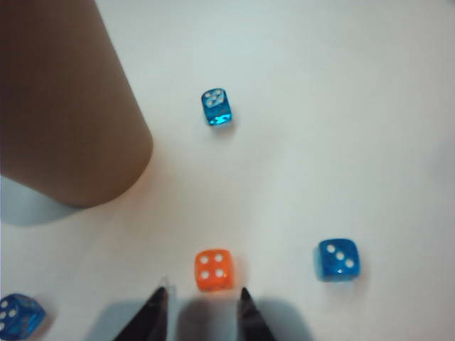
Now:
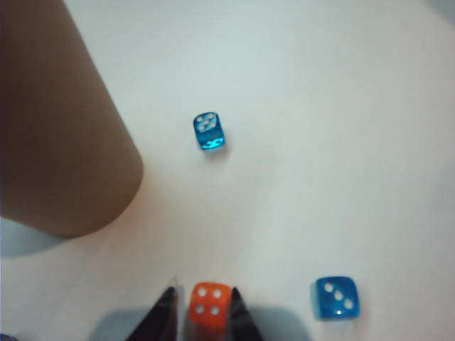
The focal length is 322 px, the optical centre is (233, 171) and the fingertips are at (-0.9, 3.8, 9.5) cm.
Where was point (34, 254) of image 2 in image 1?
[45, 224]
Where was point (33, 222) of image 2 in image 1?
[43, 188]
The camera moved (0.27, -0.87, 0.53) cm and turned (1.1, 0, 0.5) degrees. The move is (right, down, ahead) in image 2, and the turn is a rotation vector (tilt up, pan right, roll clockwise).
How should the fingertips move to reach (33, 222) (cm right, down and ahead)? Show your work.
In image 1: (43, 188)
Lens distortion: small
Without the rotation = (43, 188) rotated by (-1.1, 0, -0.5) degrees = (43, 196)
Shift in y = 196 - 222 = -26 px
Pixels from centre = 196 - 171 = 25 px
Depth = (focal length · move down - pixels from centre · move ahead) / shift = (322 · (-0.87) - 25 · 0.53) / (-26) = (-280.14 - 13.25) / (-26) = -293.39 / (-26) = 11.3 cm
Right of the camera = (x - centre x) · depth / focal length = (33 - 233) · 11.3 / 322 = -7.0 cm
Down from the camera = (y - centre y) · depth / focal length = (222 - 171) · 11.3 / 322 = 1.8 cm
Offset = (right, down, depth) - fingertips = (-7.0, 1.8, 11.3) - (-0.9, 3.8, 9.5) = (-6.1, -2.0, 1.8) cm
Is that point where the fingertips would close? no
